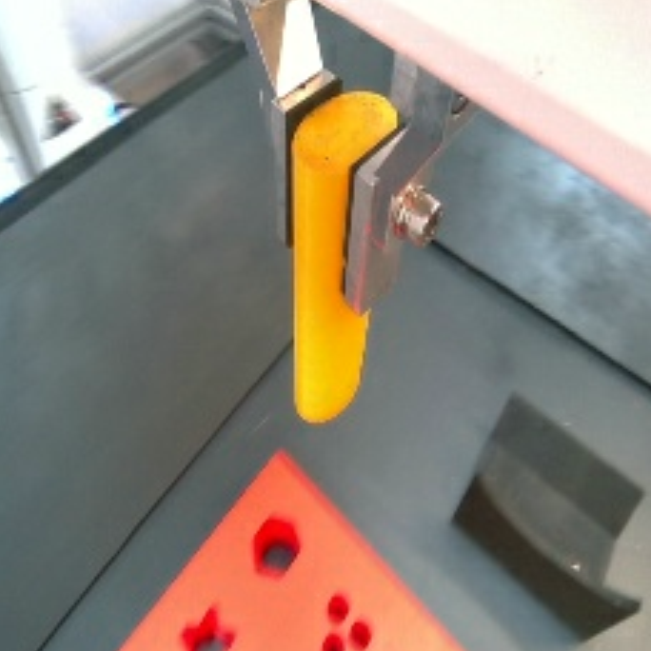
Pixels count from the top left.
Is point (x=241, y=135) more distant from the camera than 10 in?
Yes.

Is it the case that point (x=209, y=526) is closer to the camera than point (x=246, y=592)?
No.

What depth would a depth sensor at the camera report for point (x=541, y=155)?
About 20.1 in from the camera.

Can you tell me whether point (x=304, y=115) or point (x=552, y=618) is closer to the camera?
The nearer one is point (x=304, y=115).

If I'm looking through this camera, how far away is point (x=398, y=381)?
18.6 in, roughly.

